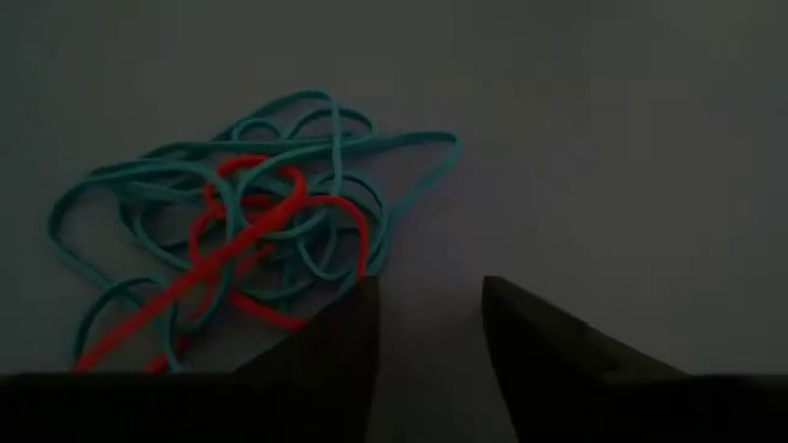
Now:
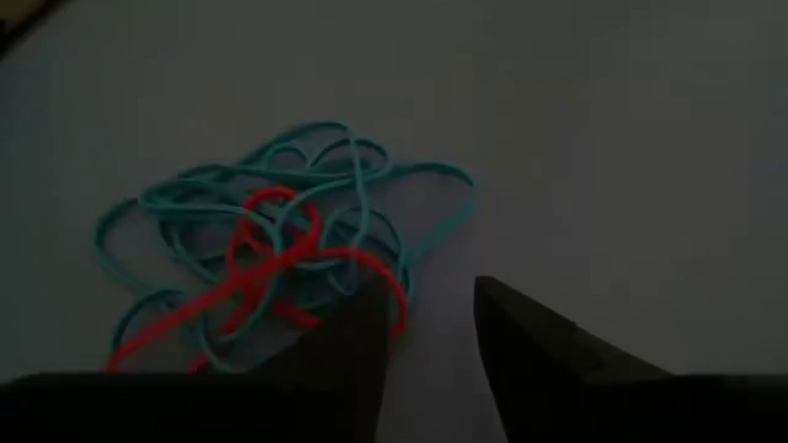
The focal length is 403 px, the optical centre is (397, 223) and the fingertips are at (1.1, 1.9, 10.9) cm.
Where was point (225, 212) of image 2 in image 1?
[192, 191]
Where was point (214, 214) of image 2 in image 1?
[180, 194]
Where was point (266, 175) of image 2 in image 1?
[238, 149]
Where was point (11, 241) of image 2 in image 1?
out of view
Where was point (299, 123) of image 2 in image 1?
[279, 96]
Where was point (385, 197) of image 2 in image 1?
[370, 170]
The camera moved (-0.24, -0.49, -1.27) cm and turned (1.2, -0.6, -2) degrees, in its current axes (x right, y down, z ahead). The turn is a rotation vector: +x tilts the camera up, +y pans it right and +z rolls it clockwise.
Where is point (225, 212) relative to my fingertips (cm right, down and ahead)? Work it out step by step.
Match in image 1: (192, 191)
Lens distortion: small
Corrected for the turn = (192, 191) rotated by (-1.2, 0.6, 2) degrees = (199, 193)
Disparity in x = 199 - 225 = -26 px
Pixels from centre = 199 - 397 = -198 px
Depth = (focal length × move right - pixels from centre × move ahead) / disparity = (403 × (-0.24) - (-198) × (-1.27)) / (-26) = (-96.72 - 251.46) / (-26) = -348.18 / (-26) = 13.4 cm
Right of the camera = (x - centre x) × depth / focal length = (225 - 397) × 13.4 / 403 = -5.7 cm
Down from the camera = (y - centre y) × depth / focal length = (212 - 223) × 13.4 / 403 = -0.4 cm
Offset = (right, down, depth) - fingertips = (-5.7, -0.4, 13.4) - (1.1, 1.9, 10.9) = (-6.8, -2.3, 2.5) cm
Between the fingers? no
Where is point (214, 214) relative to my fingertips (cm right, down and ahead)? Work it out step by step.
Match in image 1: (180, 194)
Lens distortion: small
Corrected for the turn = (180, 194) rotated by (-1.2, 0.6, 2) degrees = (187, 195)
Disparity in x = 187 - 214 = -27 px
Pixels from centre = 187 - 397 = -210 px
Depth = (focal length × move right - pixels from centre × move ahead) / disparity = (403 × (-0.24) - (-210) × (-1.27)) / (-27) = (-96.72 - 266.7) / (-27) = -363.42 / (-27) = 13.5 cm
Right of the camera = (x - centre x) × depth / focal length = (214 - 397) × 13.5 / 403 = -6.1 cm
Down from the camera = (y - centre y) × depth / focal length = (214 - 223) × 13.5 / 403 = -0.3 cm
Offset = (right, down, depth) - fingertips = (-6.1, -0.3, 13.5) - (1.1, 1.9, 10.9) = (-7.2, -2.2, 2.6) cm
Between the fingers? no
